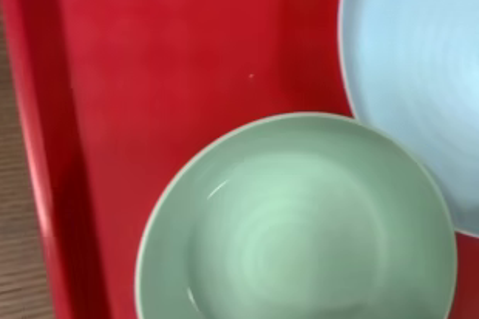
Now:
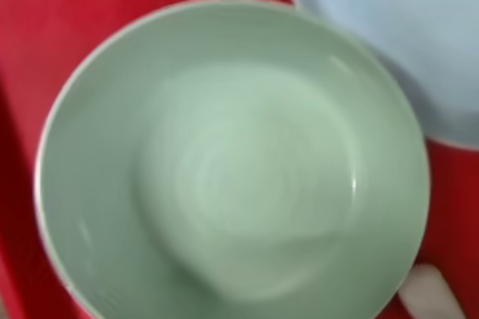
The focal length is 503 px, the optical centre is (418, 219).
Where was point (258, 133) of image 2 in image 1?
[302, 214]
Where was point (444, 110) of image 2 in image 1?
[457, 203]
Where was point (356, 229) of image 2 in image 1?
[377, 303]
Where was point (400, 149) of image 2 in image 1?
[430, 237]
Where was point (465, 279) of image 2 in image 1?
out of view
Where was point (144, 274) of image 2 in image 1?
out of view
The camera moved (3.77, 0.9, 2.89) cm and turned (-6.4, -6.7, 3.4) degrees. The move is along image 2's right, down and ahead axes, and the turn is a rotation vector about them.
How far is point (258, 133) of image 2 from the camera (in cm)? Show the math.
Match in image 1: (302, 214)
Lens distortion: small
Corrected for the turn = (302, 214) rotated by (6.4, 6.7, -3.4) degrees = (360, 163)
Shift in x = 360 − 258 = 102 px
Pixels from centre = 360 − 418 = -58 px
Depth = (focal length × move right − pixels from centre × move ahead) ÷ shift = (503 × 3.77 − (-58) × 2.89) ÷ 102 = (1896.31 − (-167.62)) ÷ 102 = 2063.93 ÷ 102 = 20.2 cm
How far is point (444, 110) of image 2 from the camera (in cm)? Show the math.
Match in image 1: (457, 203)
Lens distortion: small
Corrected for the turn = (457, 203) rotated by (6.4, 6.7, -3.4) degrees = (515, 141)
Shift in x = 515 − 444 = 71 px
Pixels from centre = 515 − 418 = 97 px
Depth = (focal length × move right − pixels from centre × move ahead) ÷ shift = (503 × 3.77 − 97 × 2.89) ÷ 71 = (1896.31 − 280.33) ÷ 71 = 1615.98 ÷ 71 = 22.8 cm
